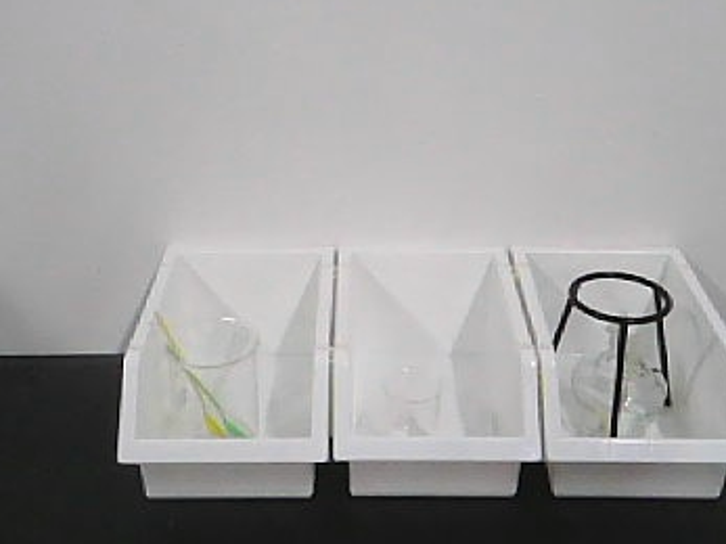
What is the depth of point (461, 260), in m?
0.939
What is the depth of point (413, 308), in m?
0.956
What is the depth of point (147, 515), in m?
0.783
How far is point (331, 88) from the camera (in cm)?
88.4
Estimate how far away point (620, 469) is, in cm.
77.7
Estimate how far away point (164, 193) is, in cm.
92.0
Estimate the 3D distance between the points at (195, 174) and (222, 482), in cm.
27.6
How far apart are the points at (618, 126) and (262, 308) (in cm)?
35.9
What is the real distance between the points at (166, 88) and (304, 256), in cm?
19.4
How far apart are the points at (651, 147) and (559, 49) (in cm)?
12.3
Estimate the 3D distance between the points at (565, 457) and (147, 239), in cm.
42.0
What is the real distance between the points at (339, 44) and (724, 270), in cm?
41.6
